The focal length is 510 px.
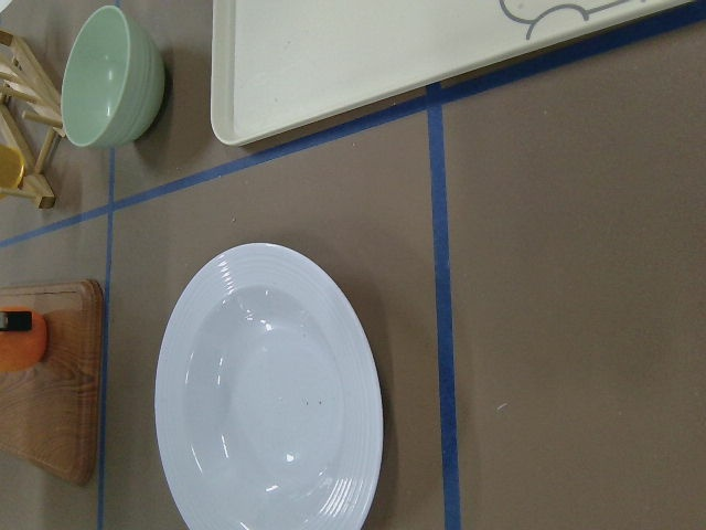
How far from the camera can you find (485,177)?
29.1cm

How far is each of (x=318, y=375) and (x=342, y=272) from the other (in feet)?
0.238

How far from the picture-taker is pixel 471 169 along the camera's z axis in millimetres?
297

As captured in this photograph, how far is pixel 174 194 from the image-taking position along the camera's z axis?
0.482 m

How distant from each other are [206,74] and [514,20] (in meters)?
0.290

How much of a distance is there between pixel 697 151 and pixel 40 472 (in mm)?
721

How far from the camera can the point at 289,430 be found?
1.179ft

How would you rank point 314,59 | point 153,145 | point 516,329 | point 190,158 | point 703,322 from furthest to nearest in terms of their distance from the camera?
point 153,145 > point 190,158 > point 314,59 > point 516,329 > point 703,322

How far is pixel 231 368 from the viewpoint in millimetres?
393

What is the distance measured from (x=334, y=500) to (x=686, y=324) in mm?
214

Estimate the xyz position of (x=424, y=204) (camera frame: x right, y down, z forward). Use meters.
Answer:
(0.044, -0.036, 0.314)

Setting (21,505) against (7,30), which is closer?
(21,505)

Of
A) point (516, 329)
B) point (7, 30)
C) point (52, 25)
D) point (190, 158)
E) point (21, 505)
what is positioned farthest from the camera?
point (7, 30)

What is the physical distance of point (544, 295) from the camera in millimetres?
266

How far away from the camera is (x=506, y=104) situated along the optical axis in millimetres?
286

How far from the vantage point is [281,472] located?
0.357 m

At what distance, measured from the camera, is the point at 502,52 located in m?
0.279

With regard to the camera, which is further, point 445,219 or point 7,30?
point 7,30

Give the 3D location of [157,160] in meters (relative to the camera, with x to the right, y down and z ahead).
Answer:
(-0.195, -0.102, 0.506)

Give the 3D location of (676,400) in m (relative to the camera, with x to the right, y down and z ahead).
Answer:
(0.145, 0.061, 0.227)

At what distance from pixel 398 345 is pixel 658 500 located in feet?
0.498

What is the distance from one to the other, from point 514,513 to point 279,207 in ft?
0.848
